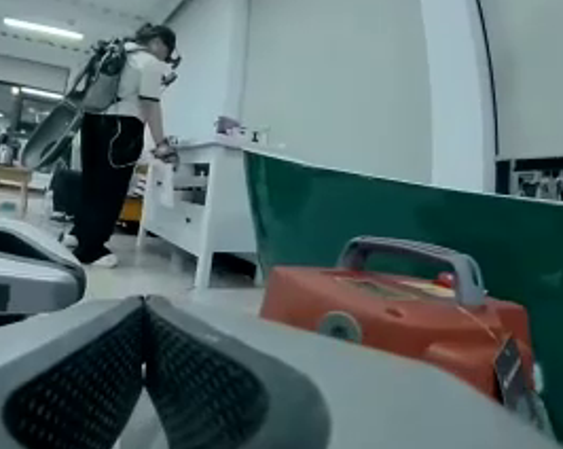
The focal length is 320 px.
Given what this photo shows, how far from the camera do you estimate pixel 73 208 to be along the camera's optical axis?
252.8 cm

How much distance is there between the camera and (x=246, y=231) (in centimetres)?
182.1

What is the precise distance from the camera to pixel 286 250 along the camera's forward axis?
0.888 metres

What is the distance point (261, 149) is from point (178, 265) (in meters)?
0.912

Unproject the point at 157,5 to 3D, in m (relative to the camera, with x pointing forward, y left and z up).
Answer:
(3.317, 1.439, 2.856)

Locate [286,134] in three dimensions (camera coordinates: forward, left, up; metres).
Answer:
(2.135, -0.053, 0.585)

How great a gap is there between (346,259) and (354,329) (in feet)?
0.569

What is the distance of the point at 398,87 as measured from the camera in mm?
1565

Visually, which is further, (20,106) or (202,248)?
(20,106)

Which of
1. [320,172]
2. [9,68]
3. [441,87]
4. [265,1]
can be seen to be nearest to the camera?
[320,172]

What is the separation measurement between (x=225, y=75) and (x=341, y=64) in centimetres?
104.5

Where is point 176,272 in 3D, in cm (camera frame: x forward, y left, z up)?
(184.1, 59.0, -29.5)

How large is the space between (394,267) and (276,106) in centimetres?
176.1

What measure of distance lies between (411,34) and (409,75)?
21.0 cm

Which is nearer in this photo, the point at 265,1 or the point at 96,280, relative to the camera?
the point at 96,280

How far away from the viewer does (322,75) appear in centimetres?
191.2

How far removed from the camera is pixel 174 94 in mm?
3135

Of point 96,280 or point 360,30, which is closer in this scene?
point 96,280

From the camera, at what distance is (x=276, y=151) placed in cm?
183.1

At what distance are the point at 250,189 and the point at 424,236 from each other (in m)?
0.517

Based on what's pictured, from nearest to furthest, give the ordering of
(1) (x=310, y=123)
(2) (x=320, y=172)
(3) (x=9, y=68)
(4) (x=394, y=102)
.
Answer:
(2) (x=320, y=172) < (4) (x=394, y=102) < (1) (x=310, y=123) < (3) (x=9, y=68)

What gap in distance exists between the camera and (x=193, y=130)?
2.754 meters

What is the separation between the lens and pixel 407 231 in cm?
69.8
